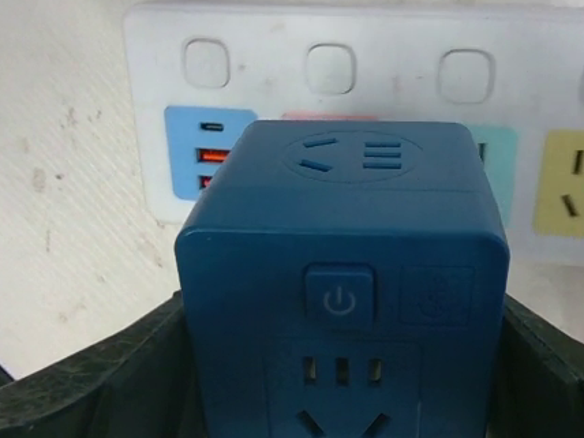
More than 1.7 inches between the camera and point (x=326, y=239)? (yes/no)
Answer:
Yes
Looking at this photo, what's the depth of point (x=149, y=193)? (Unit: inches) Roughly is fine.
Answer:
Its depth is about 9 inches.
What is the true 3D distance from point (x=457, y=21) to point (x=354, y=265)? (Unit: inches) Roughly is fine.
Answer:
I get 4 inches.
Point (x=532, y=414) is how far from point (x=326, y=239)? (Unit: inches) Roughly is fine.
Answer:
2 inches or so.
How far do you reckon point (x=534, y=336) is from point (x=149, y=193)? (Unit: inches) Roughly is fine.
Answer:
The distance is about 6 inches.
